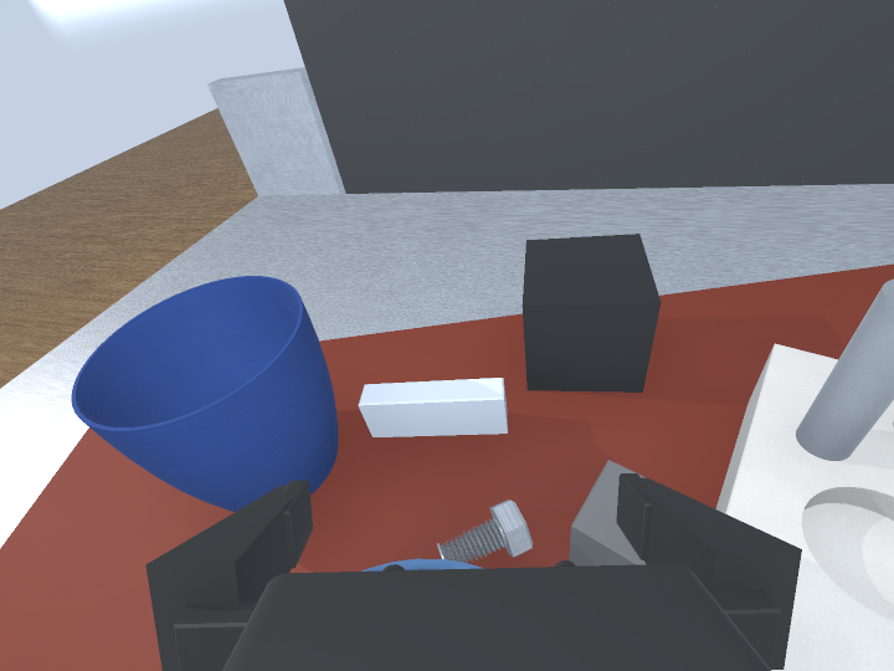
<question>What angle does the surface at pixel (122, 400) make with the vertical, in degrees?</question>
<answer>3</answer>
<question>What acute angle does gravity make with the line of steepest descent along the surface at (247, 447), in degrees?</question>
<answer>5</answer>
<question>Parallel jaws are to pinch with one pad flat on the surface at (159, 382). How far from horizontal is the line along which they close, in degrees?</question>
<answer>5</answer>
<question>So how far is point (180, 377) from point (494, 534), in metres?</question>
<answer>0.166</answer>
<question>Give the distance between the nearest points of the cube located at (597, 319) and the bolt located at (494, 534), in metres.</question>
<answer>0.069</answer>
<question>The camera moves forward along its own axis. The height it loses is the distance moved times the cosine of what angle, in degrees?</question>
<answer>49</answer>
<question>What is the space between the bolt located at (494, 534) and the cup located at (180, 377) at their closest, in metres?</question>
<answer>0.065</answer>
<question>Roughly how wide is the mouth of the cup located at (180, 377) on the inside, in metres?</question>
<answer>0.085</answer>
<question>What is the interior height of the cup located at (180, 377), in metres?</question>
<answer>0.083</answer>
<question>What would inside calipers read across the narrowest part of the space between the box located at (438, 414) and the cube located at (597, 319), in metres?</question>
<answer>0.018</answer>
